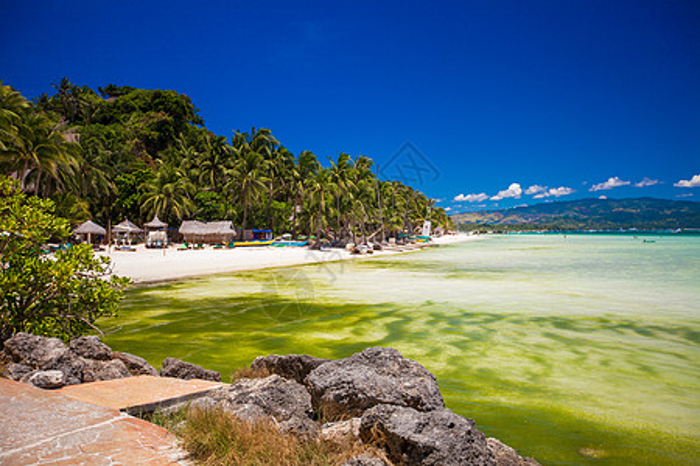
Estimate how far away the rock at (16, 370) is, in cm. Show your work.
Opposite edges: (2, 367), (33, 372)
Physical span ~ 39.1 cm
Span in the image = sqrt((33 - 2)**2 + (372 - 367)**2) = 31 px
Focal length ~ 430 px
Distance from the camera = focal length * physical span / span in the image = 430 * 39.1 / 31 = 542.4 cm
